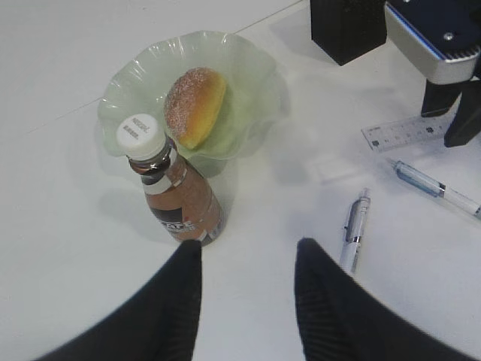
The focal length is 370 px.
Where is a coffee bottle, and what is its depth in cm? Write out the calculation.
Position in the image: (183, 201)
Opposite edges: (146, 198), (189, 163)
Size in the image = sqrt((189 - 146)^2 + (198 - 163)^2) = 55 px
Actual size: about 4.6 cm
Distance = focal length * actual size / size in the image = 370 * 4.6 / 55 = 30.9 cm
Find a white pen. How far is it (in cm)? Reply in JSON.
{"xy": [358, 217], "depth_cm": 35.9}
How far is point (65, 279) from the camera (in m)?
0.394
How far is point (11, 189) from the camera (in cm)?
47.6
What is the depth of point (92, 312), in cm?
36.9
